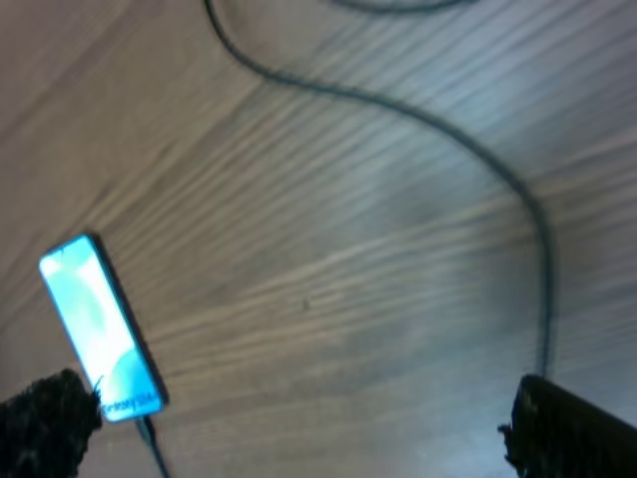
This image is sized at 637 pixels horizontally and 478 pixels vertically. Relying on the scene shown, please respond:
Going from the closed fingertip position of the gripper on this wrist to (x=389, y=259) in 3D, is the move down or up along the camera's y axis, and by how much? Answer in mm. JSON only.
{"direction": "up", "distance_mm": 22}

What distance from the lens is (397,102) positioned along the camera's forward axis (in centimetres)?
24.4

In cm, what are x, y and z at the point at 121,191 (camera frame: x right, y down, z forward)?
(-15.3, -3.7, 32.8)

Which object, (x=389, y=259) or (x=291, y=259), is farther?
(x=291, y=259)

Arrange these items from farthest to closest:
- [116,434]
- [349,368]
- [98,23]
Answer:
[116,434]
[98,23]
[349,368]

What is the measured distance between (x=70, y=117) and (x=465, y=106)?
294 millimetres

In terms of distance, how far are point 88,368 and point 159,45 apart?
0.900 ft

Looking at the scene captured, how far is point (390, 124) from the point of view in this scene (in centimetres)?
24.8

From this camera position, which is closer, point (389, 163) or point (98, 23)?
point (389, 163)

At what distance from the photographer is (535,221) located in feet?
0.76

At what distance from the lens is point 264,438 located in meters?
0.32

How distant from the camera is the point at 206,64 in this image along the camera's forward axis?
0.927 ft

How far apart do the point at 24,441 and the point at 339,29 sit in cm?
24.4

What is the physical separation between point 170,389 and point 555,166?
31.7cm

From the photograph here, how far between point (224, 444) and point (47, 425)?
29.3 cm

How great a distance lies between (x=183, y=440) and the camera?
0.35 m

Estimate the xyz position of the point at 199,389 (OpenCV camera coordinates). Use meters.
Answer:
(-0.094, 0.119, 0.337)

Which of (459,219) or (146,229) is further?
(146,229)

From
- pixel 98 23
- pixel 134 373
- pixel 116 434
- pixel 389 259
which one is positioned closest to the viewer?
pixel 389 259

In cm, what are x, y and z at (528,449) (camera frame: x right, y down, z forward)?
(4.4, 4.4, 9.0)

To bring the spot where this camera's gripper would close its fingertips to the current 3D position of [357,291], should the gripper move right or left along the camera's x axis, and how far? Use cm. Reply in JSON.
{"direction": "right", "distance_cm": 2.7}

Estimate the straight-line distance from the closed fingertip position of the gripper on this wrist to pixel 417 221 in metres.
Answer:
0.17

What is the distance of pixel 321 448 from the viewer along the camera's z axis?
0.31 meters

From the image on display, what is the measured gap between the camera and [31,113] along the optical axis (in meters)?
0.35

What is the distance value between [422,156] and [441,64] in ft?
0.16

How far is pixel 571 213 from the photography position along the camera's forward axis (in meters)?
0.22

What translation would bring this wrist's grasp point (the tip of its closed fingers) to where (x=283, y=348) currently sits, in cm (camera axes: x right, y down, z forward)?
(-2.2, 4.2, 20.8)
